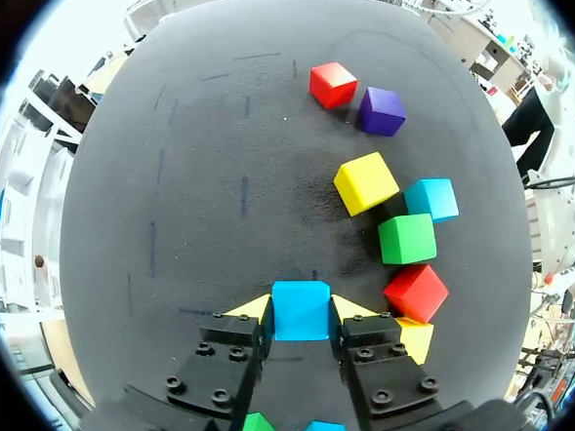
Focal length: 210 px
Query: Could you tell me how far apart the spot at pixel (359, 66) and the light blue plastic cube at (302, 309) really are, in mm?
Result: 253 millimetres.
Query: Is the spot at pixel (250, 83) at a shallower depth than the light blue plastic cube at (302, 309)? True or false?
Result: False.
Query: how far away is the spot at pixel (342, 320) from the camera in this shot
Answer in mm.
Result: 77 millimetres.
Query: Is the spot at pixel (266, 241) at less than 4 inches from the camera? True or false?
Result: False.
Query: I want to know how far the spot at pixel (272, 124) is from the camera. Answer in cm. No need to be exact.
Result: 17 centimetres.
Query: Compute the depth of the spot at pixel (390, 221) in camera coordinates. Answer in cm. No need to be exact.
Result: 12 centimetres.
